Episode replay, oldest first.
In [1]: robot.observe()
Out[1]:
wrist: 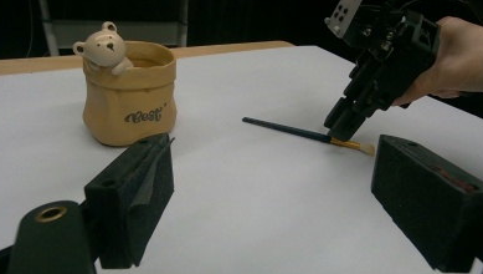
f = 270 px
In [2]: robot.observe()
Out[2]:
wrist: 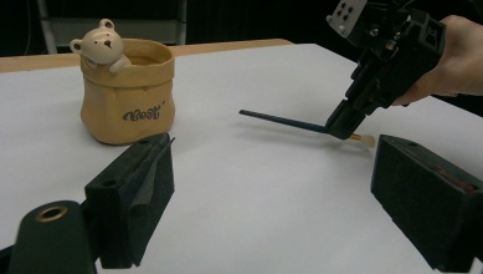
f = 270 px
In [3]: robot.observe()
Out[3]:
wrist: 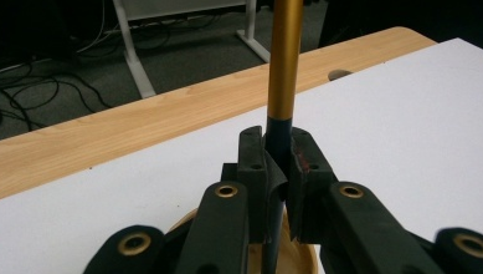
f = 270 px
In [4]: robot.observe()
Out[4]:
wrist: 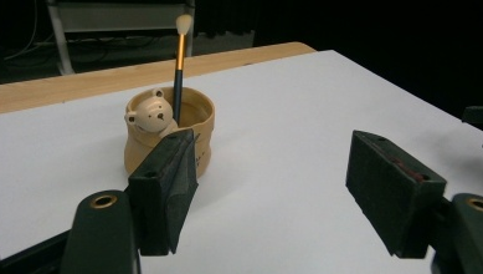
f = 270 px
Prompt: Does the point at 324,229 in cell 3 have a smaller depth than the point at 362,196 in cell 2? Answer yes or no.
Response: Yes

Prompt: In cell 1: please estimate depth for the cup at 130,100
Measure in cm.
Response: Approximately 23.1 centimetres

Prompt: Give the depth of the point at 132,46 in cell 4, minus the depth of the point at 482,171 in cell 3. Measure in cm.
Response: 171.2 centimetres

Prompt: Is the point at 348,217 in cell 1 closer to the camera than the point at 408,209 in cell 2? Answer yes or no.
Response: No

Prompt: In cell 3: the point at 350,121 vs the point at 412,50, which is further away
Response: The point at 412,50

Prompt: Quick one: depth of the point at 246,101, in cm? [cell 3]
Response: Approximately 35.5 centimetres

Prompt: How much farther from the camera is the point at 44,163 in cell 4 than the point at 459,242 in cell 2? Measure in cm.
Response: 20.1 centimetres

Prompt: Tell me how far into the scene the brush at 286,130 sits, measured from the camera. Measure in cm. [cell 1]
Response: Approximately 32.8 centimetres

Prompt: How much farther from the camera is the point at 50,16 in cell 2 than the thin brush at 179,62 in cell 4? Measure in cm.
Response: 109.5 centimetres

